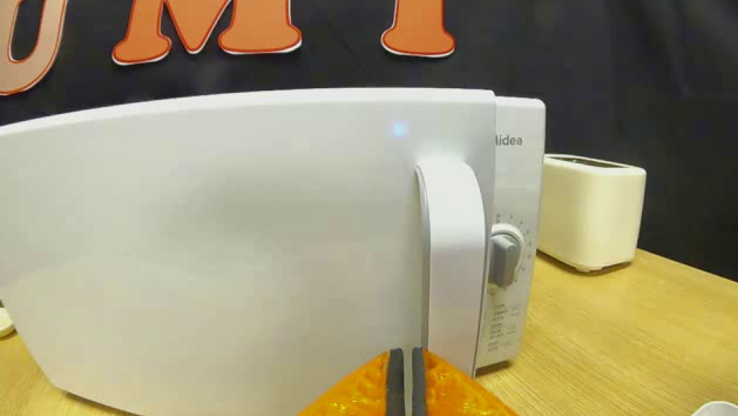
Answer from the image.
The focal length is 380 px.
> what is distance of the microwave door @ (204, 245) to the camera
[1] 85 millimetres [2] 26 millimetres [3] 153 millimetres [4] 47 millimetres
3
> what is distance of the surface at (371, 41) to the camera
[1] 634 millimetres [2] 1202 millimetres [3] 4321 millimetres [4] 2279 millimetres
1
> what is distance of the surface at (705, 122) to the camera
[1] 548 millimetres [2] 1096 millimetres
1
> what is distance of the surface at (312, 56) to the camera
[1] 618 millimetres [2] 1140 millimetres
1
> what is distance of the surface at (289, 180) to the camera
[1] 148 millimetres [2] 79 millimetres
1
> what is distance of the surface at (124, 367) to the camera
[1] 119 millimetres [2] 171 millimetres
2
